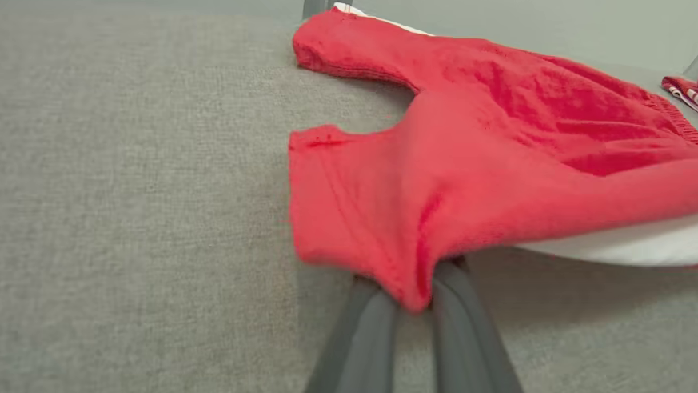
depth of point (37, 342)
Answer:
It's roughly 13.3 centimetres from the lens.
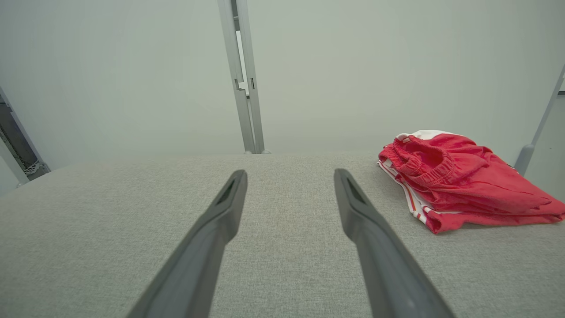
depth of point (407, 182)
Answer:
It's roughly 31.2 centimetres from the lens.
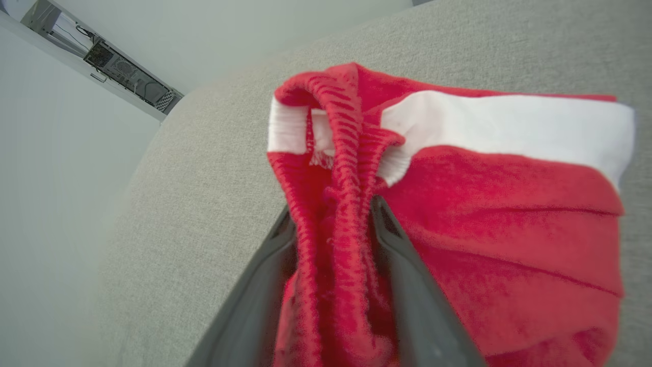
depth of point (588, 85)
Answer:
It's roughly 14.7 centimetres from the lens.
